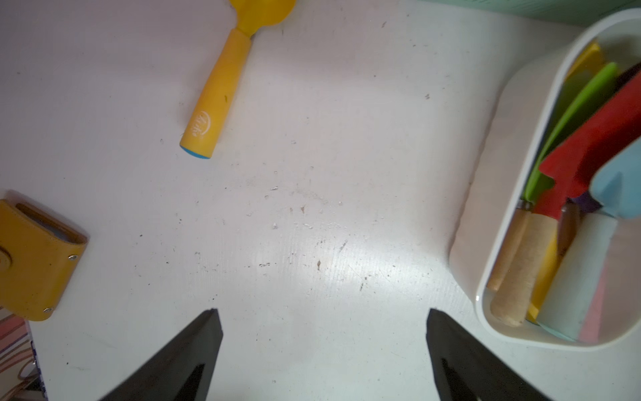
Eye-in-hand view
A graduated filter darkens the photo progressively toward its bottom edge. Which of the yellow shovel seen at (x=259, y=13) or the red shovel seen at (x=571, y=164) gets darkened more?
The red shovel
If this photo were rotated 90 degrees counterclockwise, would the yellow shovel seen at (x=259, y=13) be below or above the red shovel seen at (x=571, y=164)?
Below
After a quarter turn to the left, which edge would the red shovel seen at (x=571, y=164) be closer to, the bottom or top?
Top
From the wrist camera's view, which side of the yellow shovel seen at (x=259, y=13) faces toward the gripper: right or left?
Right
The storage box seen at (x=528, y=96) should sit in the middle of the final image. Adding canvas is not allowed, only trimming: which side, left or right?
Left
